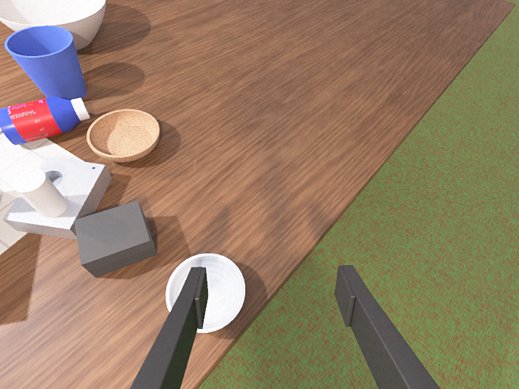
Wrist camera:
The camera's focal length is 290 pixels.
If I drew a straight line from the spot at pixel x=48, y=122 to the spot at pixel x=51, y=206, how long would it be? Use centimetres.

approximately 15.2 cm

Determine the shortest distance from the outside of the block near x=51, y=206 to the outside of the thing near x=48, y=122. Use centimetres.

approximately 5.3 cm

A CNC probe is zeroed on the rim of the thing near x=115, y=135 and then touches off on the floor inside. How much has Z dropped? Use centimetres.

approximately 2.0 cm

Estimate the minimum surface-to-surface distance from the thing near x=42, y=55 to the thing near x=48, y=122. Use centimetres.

approximately 2.6 cm

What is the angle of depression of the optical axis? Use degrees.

approximately 55°

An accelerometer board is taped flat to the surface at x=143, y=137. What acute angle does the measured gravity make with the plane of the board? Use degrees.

approximately 90°

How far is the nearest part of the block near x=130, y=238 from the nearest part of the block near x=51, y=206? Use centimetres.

approximately 0.6 cm

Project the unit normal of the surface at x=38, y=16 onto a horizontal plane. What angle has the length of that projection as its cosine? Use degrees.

approximately 39°

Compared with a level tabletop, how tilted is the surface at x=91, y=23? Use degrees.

approximately 64°

